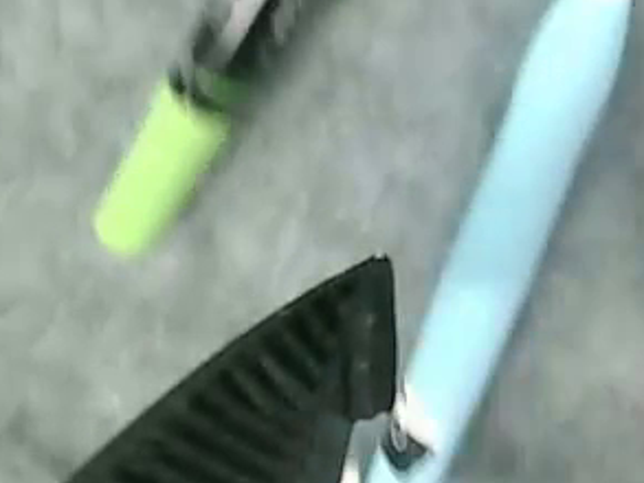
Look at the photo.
farther-by the spot at pixel x=146, y=365 vs the spot at pixel x=436, y=14 (cm) ... 4
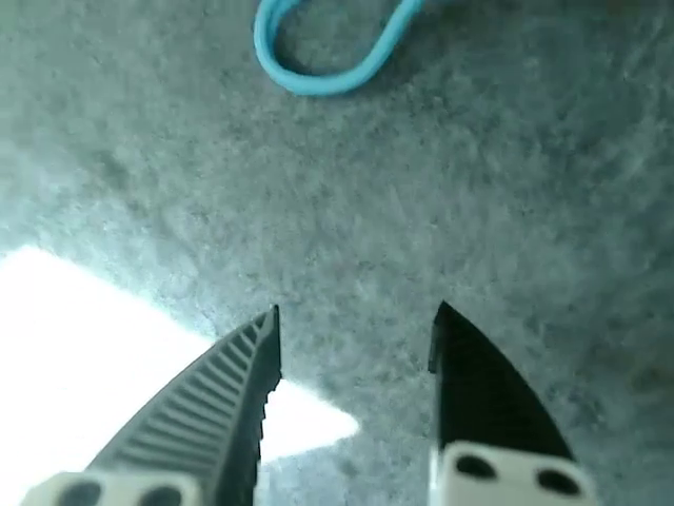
farther-by the spot at pixel x=110, y=314 vs the spot at pixel x=411, y=98 (cm) ... 5
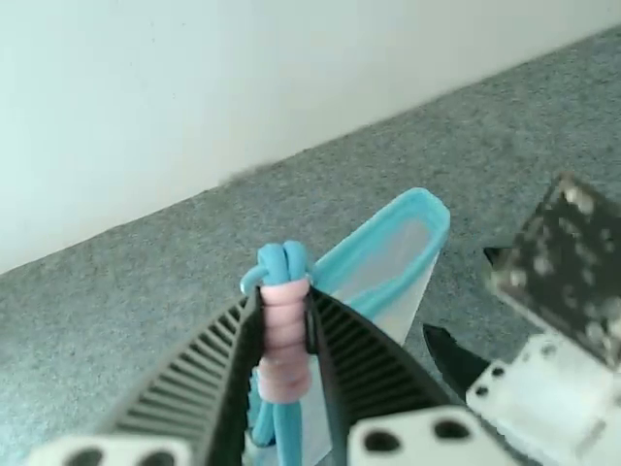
farther-by the spot at pixel x=248, y=74 vs the spot at pixel x=166, y=401 (cm) ... 33
